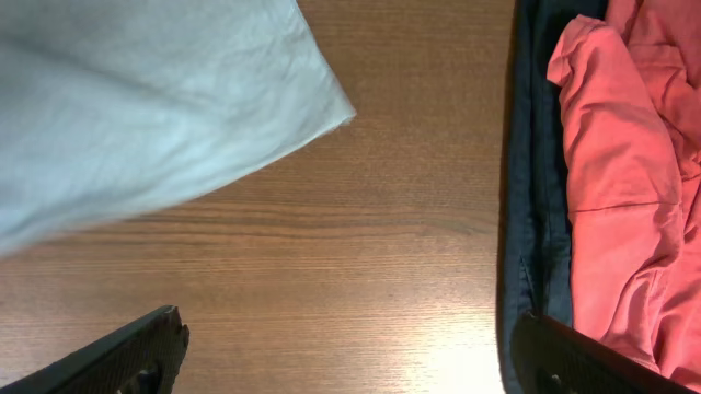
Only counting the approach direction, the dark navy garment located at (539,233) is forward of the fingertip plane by 0.206 metres.
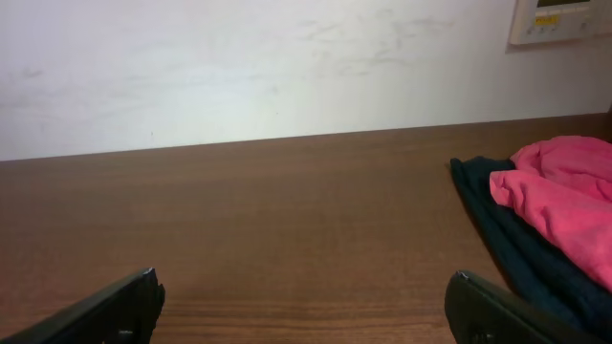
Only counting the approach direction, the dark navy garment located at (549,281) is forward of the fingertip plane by 0.131 metres.
